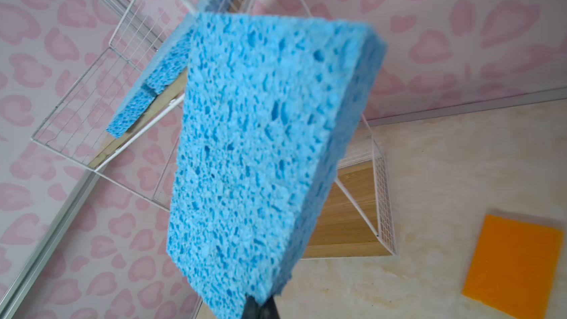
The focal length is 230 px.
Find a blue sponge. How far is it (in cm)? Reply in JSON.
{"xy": [281, 76], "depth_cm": 6.8}
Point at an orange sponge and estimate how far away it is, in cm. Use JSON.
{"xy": [509, 279], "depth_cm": 27.9}
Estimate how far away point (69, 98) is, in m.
0.52
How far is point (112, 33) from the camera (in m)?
0.56
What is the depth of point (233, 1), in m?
0.17
